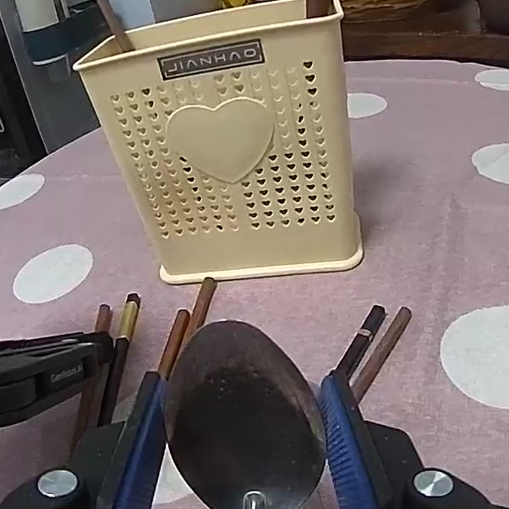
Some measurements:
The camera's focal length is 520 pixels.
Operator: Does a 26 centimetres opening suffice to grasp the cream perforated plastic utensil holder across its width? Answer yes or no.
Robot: Yes
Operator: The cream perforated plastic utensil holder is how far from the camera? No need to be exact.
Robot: Approximately 26 centimetres
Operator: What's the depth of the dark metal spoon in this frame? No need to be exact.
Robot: Approximately 11 centimetres
